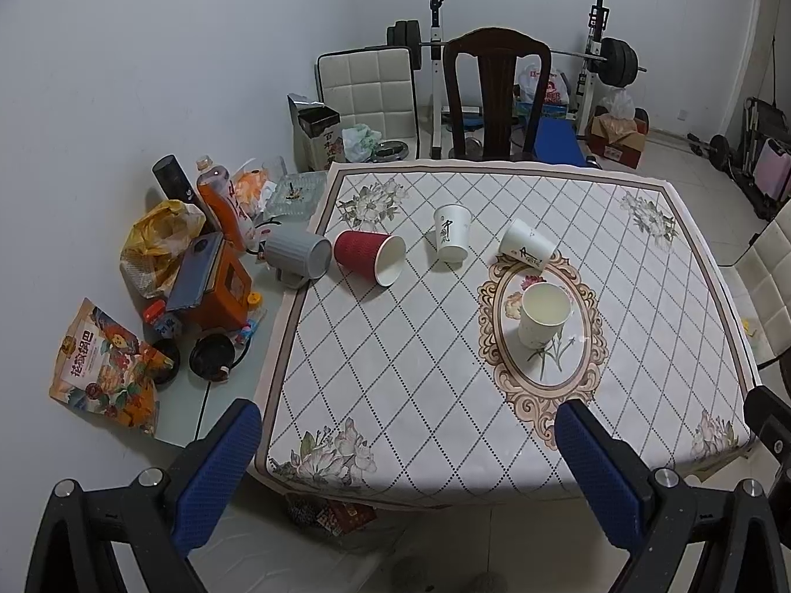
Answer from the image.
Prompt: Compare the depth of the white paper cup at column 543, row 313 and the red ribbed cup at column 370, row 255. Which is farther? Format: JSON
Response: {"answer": "red ribbed cup"}

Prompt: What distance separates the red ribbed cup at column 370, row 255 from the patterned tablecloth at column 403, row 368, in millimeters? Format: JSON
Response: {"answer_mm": 183}

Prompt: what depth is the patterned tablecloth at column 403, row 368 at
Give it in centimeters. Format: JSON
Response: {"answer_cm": 52.4}

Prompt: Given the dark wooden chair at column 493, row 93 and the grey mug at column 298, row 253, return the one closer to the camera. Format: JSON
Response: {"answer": "grey mug"}

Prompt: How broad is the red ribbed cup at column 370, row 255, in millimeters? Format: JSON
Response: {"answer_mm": 76}

